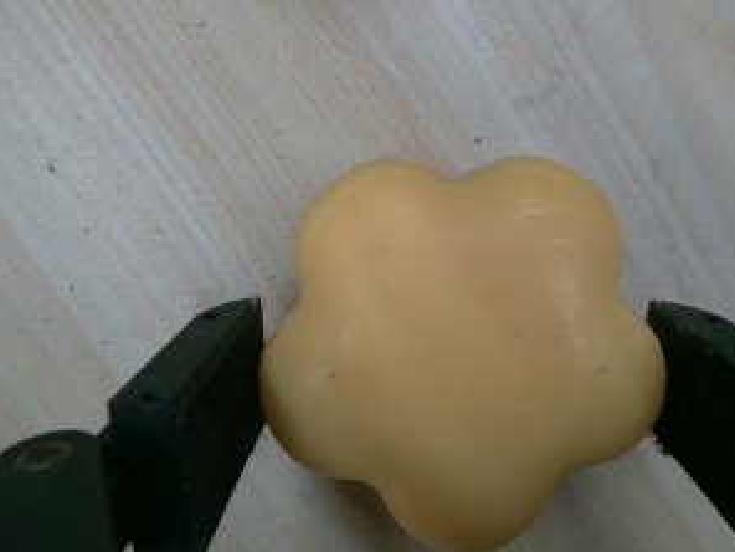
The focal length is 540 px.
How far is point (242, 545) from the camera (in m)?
0.115
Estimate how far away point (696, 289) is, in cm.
11.5
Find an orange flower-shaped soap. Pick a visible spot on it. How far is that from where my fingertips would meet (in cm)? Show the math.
Where the fingertips would meet: pixel (446, 329), depth ≈ 11.2 cm
Orange flower-shaped soap: pixel (465, 364), depth ≈ 6.9 cm
Ahead = object depth - fingertip depth = 6.9 - 11.2 = -4.3 cm
Right of the fingertips ≈ -0.1 cm
Down from the fingertips ≈ 0.2 cm
Distance = √(ahead² + right² + down²) = √((-4.3)² + (-0.1)² + 0.2²) = 4.3 cm
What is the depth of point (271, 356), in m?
0.074
